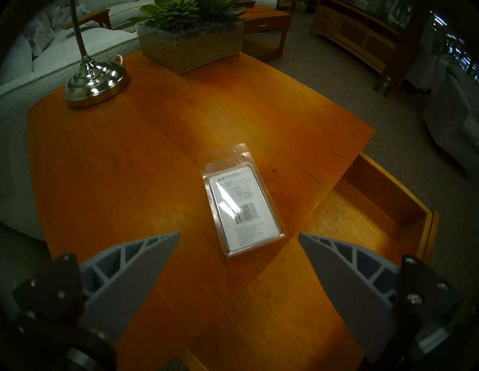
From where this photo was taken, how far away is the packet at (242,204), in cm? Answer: Close to 21.4 centimeters.
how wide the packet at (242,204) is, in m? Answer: Somewhere near 0.074 meters.
